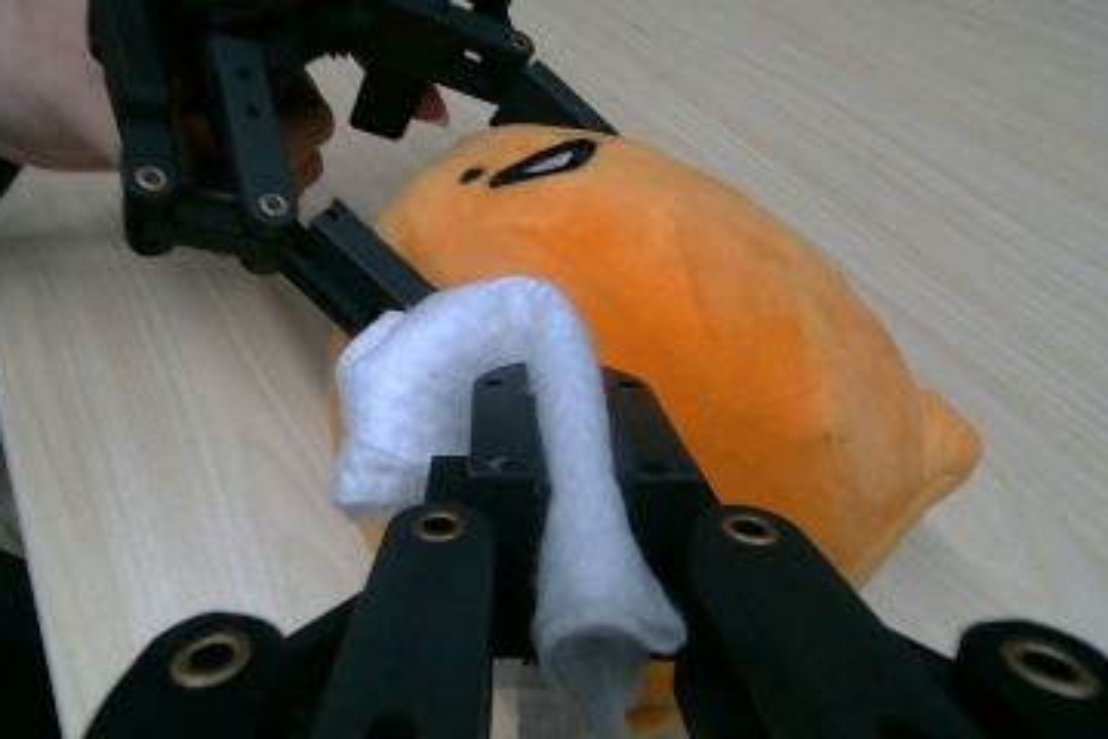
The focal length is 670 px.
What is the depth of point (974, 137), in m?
0.299
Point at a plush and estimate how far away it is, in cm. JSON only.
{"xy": [721, 312], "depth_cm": 12.2}
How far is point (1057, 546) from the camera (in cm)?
18.6
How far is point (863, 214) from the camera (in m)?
0.271
